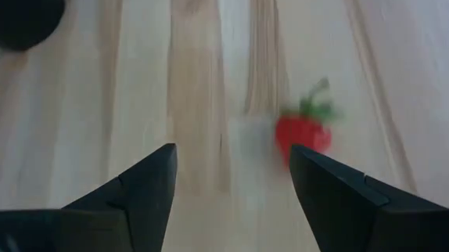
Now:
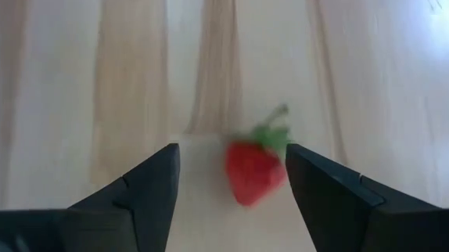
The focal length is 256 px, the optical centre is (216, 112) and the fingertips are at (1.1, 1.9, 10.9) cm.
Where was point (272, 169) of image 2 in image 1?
[316, 134]
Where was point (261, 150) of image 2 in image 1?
[307, 120]
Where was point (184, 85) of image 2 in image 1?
[237, 82]
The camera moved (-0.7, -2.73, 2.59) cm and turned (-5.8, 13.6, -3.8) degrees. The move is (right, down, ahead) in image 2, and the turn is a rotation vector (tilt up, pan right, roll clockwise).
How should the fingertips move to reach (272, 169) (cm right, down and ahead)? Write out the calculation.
In image 1: (316, 134)
Lens distortion: small
Without the rotation = (316, 134) rotated by (5.8, -13.6, 3.8) degrees = (250, 112)
Shift in y = 112 − 169 = -57 px
Pixels from centre = 112 − 112 = 0 px
Depth = (focal length × move down − pixels from centre × move ahead) ÷ shift = (256 × (-2.73) − 0 × 2.59) ÷ (-57) = (-698.88 − 0) ÷ (-57) = -698.88 ÷ (-57) = 12.3 cm
Right of the camera = (x − centre x) × depth ÷ focal length = (272 − 216) × 12.3 ÷ 256 = 2.7 cm
Down from the camera = (y − centre y) × depth ÷ focal length = (169 − 112) × 12.3 ÷ 256 = 2.7 cm
Offset = (right, down, depth) − fingertips = (2.7, 2.7, 12.3) − (1.1, 1.9, 10.9) = (1.6, 0.8, 1.4) cm
Would the fingertips close on that exact spot? maybe
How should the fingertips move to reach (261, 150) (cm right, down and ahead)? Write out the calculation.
In image 1: (307, 120)
Lens distortion: small
Without the rotation = (307, 120) rotated by (5.8, -13.6, 3.8) degrees = (243, 98)
Shift in y = 98 − 150 = -52 px
Pixels from centre = 98 − 112 = -14 px
Depth = (focal length × move down − pixels from centre × move ahead) ÷ shift = (256 × (-2.73) − (-14) × 2.59) ÷ (-52) = (-698.88 − (-36.26)) ÷ (-52) = -662.62 ÷ (-52) = 12.7 cm
Right of the camera = (x − centre x) × depth ÷ focal length = (261 − 216) × 12.7 ÷ 256 = 2.2 cm
Down from the camera = (y − centre y) × depth ÷ focal length = (150 − 112) × 12.7 ÷ 256 = 1.9 cm
Offset = (right, down, depth) − fingertips = (2.2, 1.9, 12.7) − (1.1, 1.9, 10.9) = (1.1, 0.0, 1.8) cm
Would the fingertips close on that exact spot? no
